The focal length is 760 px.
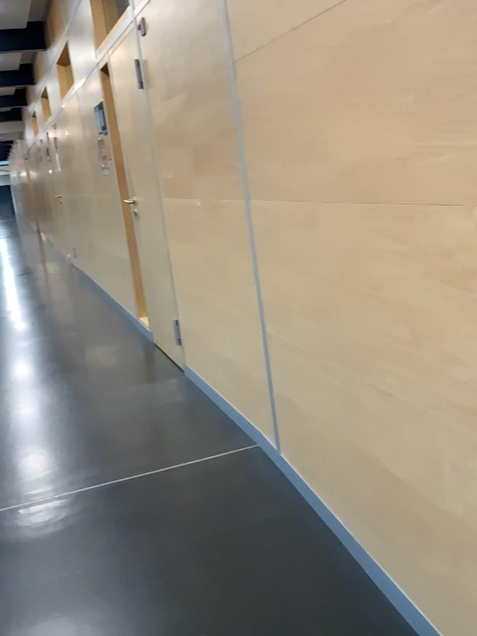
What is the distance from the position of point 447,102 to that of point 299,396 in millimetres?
1385

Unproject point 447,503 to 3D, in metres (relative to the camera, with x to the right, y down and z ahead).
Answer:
(0.49, 0.44, 1.80)

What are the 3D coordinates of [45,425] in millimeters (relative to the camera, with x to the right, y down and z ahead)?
(-973, 539, 3917)

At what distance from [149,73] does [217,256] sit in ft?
3.92

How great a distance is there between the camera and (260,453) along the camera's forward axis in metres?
3.24

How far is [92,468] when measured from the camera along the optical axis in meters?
3.30

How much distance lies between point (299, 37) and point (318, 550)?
5.22 feet

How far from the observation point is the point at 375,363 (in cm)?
205

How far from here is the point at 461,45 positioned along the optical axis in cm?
142

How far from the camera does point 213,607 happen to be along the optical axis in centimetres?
229

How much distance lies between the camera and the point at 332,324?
2.29 m

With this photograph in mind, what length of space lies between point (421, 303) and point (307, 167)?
69 centimetres

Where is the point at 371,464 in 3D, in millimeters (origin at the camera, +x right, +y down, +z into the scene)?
(383, 420, 2194)

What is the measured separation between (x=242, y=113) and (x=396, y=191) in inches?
44.2

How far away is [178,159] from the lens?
3750 millimetres

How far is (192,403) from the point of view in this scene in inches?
159

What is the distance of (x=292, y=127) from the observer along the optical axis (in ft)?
7.53

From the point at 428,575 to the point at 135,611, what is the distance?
89cm
